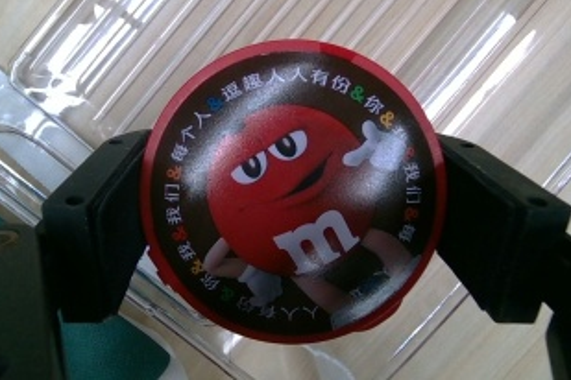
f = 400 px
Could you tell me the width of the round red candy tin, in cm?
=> 5.6
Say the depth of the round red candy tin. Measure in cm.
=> 7.1
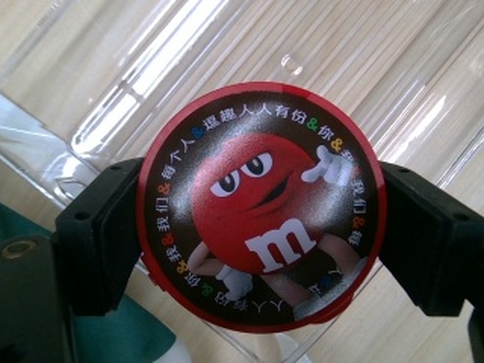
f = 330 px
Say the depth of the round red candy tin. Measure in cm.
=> 7.2
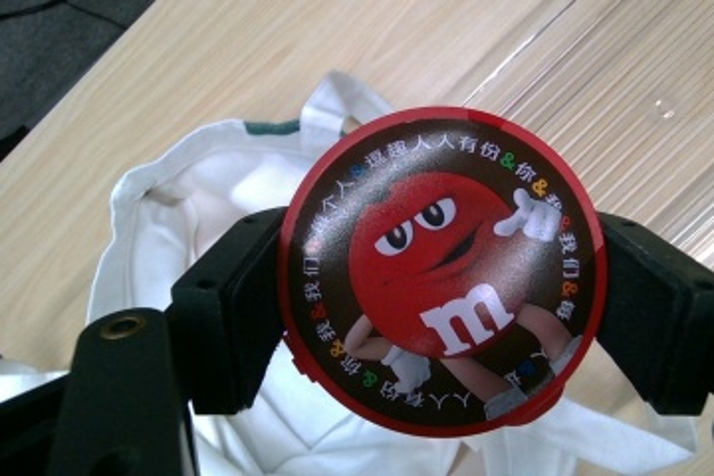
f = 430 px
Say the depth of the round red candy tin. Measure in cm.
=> 7.3
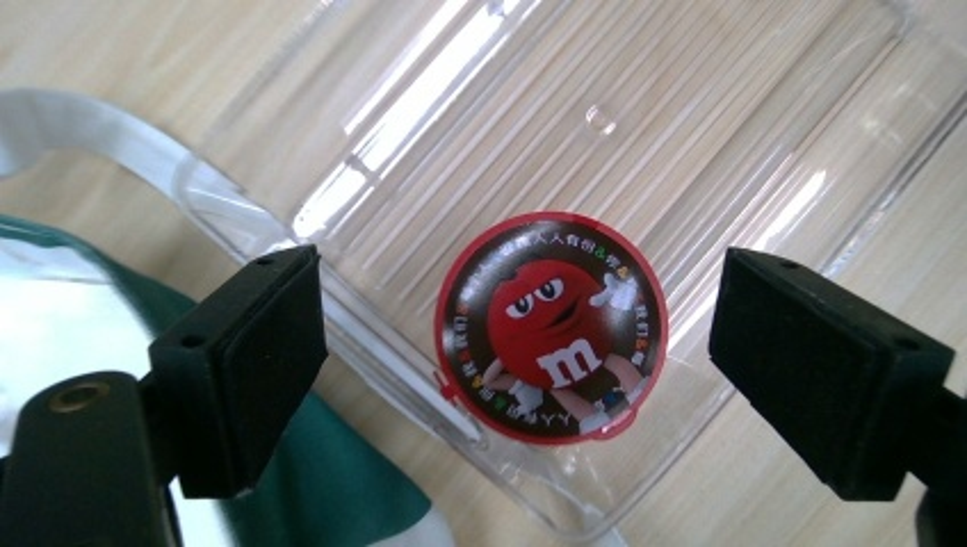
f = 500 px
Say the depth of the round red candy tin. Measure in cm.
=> 13.2
